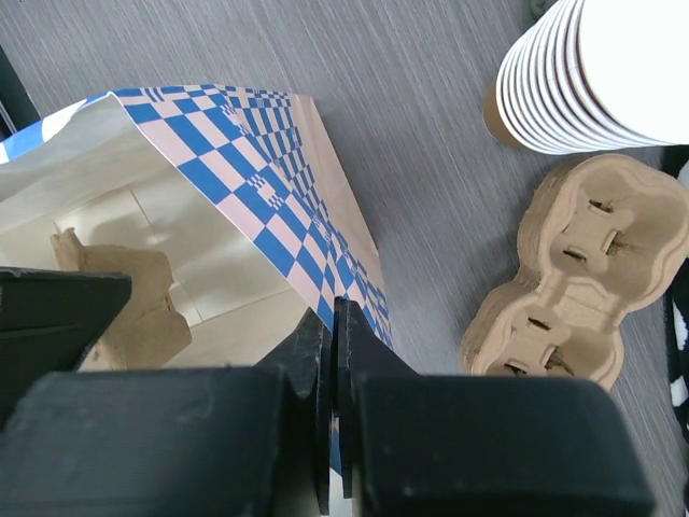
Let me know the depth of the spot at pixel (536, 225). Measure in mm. 316
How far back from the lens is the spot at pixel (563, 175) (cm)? 30.7
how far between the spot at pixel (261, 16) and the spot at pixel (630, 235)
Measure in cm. 36.1
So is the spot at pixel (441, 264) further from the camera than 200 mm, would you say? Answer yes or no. Yes.
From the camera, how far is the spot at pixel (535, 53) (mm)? 220
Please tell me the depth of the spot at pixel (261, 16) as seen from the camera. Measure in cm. 36.8
